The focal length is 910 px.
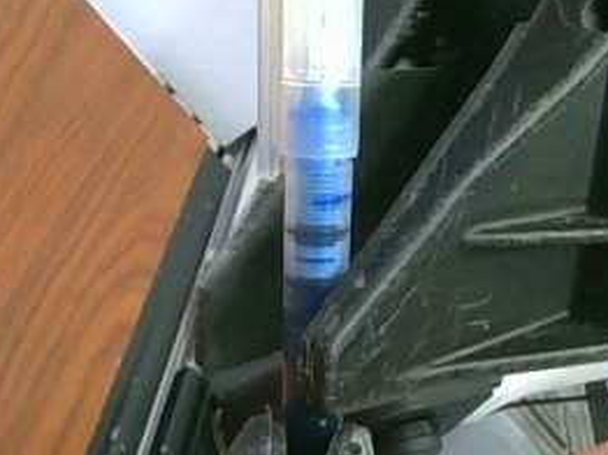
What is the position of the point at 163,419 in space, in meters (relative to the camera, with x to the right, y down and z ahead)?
(-0.072, 0.099, 0.467)

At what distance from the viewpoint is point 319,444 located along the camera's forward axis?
13.0 cm

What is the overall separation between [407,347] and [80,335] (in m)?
0.336

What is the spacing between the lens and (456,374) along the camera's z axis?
149mm

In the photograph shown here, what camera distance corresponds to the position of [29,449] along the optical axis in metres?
0.388

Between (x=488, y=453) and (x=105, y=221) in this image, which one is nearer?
(x=105, y=221)

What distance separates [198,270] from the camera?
1.852 ft

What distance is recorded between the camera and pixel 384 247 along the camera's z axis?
0.137m

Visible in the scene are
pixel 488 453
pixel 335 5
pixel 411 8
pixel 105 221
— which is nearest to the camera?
pixel 335 5

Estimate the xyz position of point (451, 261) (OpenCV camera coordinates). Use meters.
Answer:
(0.024, 0.005, 0.144)

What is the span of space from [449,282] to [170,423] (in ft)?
1.149

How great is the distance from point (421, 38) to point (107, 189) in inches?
14.84

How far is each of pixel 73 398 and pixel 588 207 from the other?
311 mm

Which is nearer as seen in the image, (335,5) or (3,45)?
(335,5)

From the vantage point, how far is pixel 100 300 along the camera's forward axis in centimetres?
47.4

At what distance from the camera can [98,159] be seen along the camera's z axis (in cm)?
53.4

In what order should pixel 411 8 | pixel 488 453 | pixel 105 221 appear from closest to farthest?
1. pixel 411 8
2. pixel 105 221
3. pixel 488 453

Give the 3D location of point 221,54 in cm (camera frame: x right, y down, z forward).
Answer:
(-5.9, -12.6, 68.0)

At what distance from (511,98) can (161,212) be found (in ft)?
1.420

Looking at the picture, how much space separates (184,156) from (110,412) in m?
0.225

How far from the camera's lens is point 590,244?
0.564 feet

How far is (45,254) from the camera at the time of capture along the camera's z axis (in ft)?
1.503

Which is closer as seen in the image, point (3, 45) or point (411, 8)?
point (411, 8)
